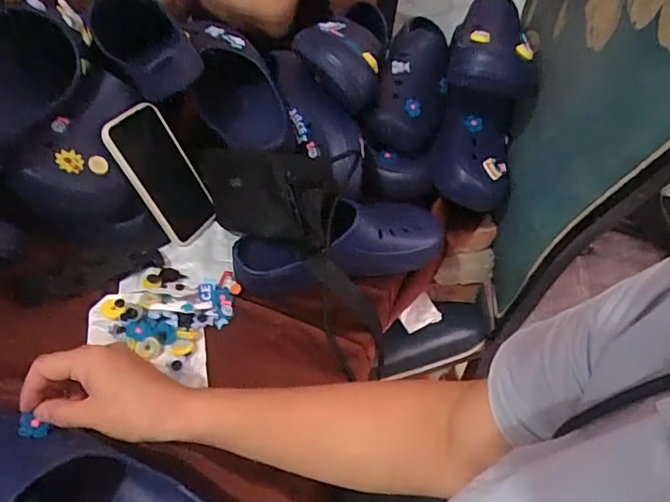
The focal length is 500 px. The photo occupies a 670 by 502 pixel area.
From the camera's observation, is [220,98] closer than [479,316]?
Yes

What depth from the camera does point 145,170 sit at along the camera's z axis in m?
0.602

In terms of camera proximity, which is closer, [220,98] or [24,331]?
[24,331]

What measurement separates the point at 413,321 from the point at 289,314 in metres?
0.270

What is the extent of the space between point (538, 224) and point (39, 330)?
2.005ft

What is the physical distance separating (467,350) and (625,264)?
1.102 metres

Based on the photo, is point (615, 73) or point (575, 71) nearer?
point (615, 73)

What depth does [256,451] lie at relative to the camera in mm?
405

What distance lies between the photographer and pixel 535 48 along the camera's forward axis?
0.682 m

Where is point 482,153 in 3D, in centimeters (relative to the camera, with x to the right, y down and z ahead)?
(20.4, -13.6, 69.8)

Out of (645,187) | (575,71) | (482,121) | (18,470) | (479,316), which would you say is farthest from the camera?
(479,316)

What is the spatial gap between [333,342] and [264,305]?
92mm

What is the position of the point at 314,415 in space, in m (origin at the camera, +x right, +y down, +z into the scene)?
(-0.016, 0.132, 0.403)

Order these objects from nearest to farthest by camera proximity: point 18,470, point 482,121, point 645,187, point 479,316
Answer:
point 18,470 < point 645,187 < point 482,121 < point 479,316

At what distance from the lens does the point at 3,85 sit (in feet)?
1.649

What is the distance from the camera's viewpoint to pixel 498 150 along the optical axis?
72.1 cm

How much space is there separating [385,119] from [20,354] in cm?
51.0

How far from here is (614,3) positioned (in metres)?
0.542

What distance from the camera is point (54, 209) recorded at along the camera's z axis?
55.4cm

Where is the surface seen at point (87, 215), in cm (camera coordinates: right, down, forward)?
(-28.2, -4.1, 57.3)

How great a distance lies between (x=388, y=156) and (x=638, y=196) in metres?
0.323

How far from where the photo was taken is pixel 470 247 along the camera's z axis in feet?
2.526

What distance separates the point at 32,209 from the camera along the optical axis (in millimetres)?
547
